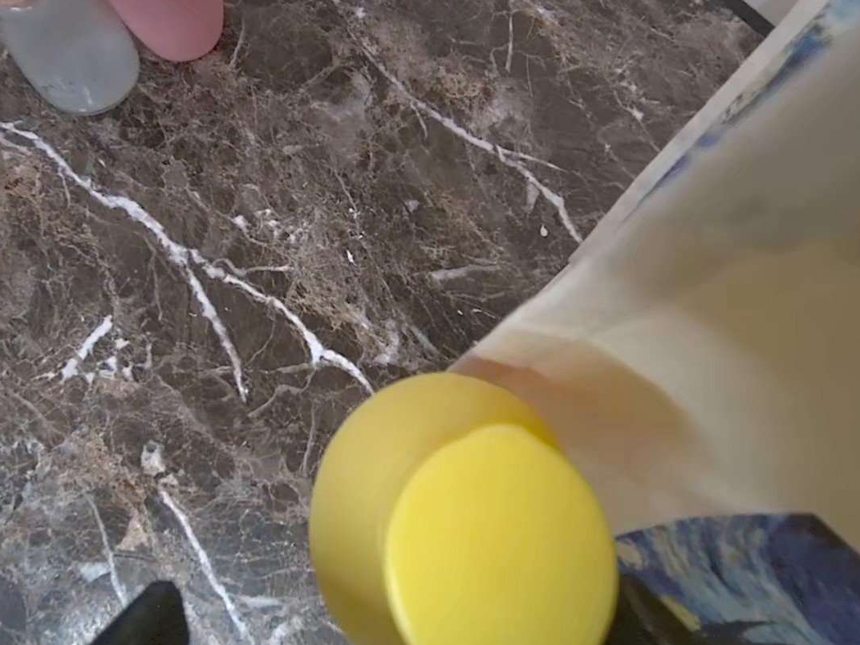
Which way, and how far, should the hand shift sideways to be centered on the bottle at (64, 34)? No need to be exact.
Close to 18 cm to the left.

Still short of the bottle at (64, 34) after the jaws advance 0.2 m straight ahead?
Yes

